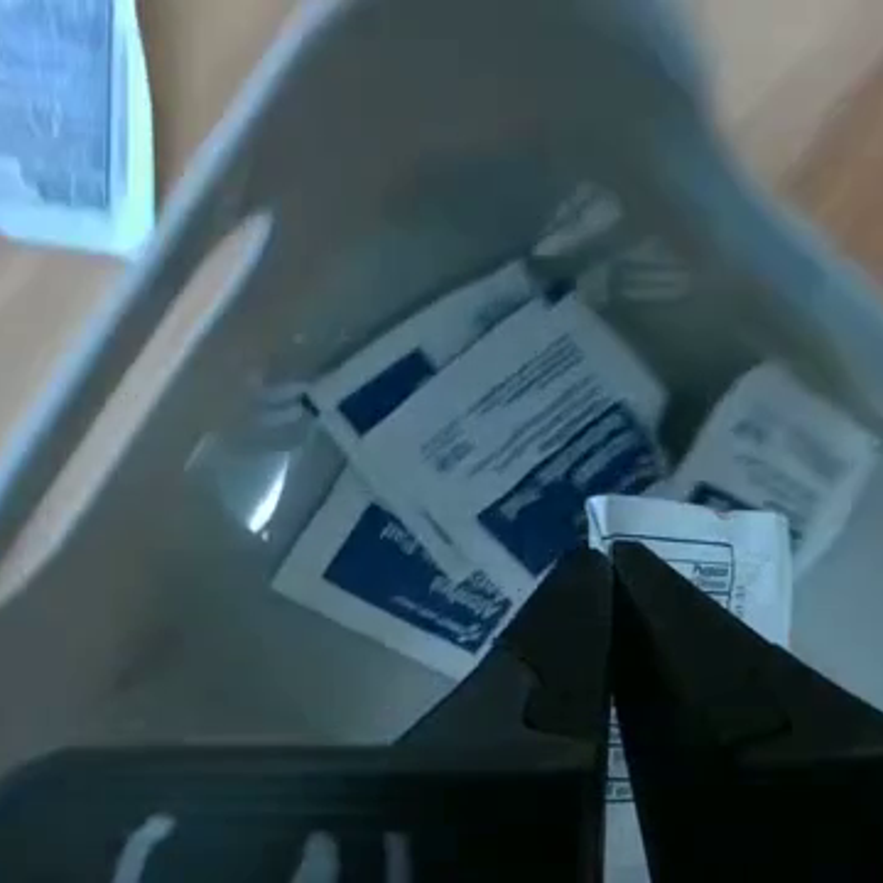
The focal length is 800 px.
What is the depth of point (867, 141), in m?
0.153
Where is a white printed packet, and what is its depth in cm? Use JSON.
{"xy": [518, 437], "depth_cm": 15.3}
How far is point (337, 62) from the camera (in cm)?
13.7
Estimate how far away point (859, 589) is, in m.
0.180
